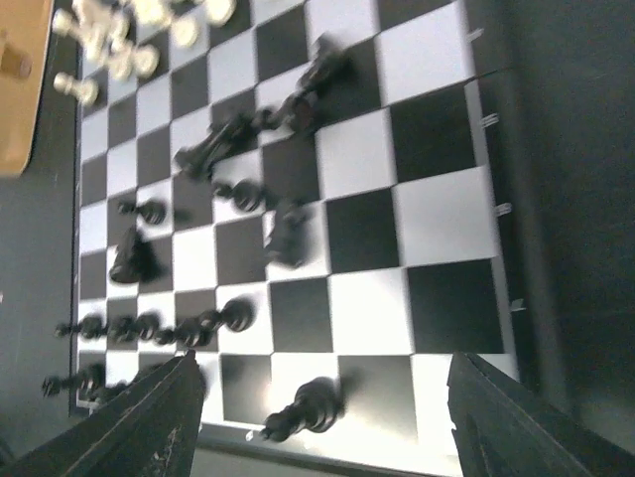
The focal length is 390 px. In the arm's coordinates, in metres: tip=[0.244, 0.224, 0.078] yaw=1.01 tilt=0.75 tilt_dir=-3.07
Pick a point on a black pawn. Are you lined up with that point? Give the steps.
Black pawn: at (314, 411)
Spot straight below the gripper: (397, 346)
Error right in the image ≈ -0.030 m
Error up in the image ≈ -0.025 m
Image right, in the arm's axes = (cos(yaw), sin(yaw)) = (cos(1.01), sin(1.01)) = (0.532, 0.847)
Image up, in the arm's axes = (-sin(yaw), cos(yaw)) = (-0.847, 0.532)
Move = error right × image right + error up × image up = -0.030 × (0.532, 0.847) + (-0.025) × (-0.847, 0.532) = (0.005, -0.039) m
Target = tip + move = (0.244, 0.224) + (0.005, -0.039) = (0.249, 0.185) m
Distance to move = √(0.005² + (-0.039)²) = 0.039 m
Lined up (within 0.02 m)? 0.039 ≥ 0.02, so no
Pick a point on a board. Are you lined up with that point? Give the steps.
Board: at (400, 287)
Spot straight below the gripper: (397, 346)
Error right in the image ≈ 0.001 m
Error up in the image ≈ 0.022 m
Image right, in the arm's axes = (cos(yaw), sin(yaw)) = (cos(1.01), sin(1.01)) = (0.532, 0.847)
Image up, in the arm's axes = (-sin(yaw), cos(yaw)) = (-0.847, 0.532)
Move = error right × image right + error up × image up = 0.001 × (0.532, 0.847) + 0.022 × (-0.847, 0.532) = (-0.018, 0.013) m
Target = tip + move = (0.244, 0.224) + (-0.018, 0.013) = (0.226, 0.237) m
Distance to move = √((-0.018)² + 0.013²) = 0.022 m
Lined up (within 0.02 m)? 0.022 ≥ 0.02, so no
